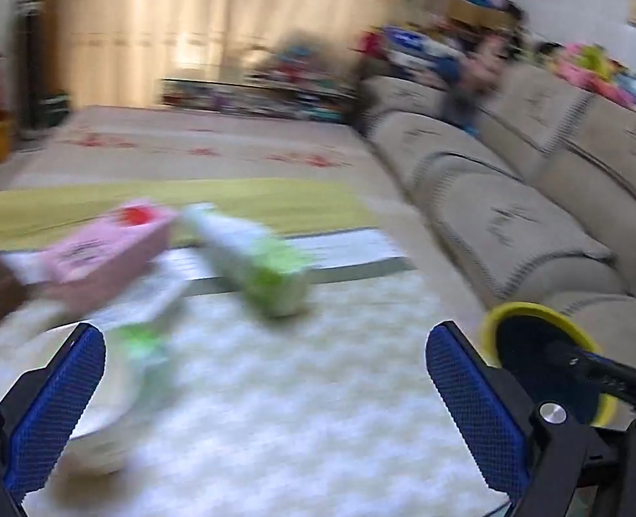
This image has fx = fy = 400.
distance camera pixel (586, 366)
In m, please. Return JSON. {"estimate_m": 0.26}
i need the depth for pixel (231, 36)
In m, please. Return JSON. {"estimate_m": 2.46}
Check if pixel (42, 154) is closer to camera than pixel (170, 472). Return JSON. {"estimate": false}
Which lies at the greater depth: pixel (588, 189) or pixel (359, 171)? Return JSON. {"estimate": "pixel (359, 171)"}
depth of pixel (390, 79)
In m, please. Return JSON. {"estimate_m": 2.11}
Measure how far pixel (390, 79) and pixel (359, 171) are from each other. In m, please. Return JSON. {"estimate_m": 0.63}
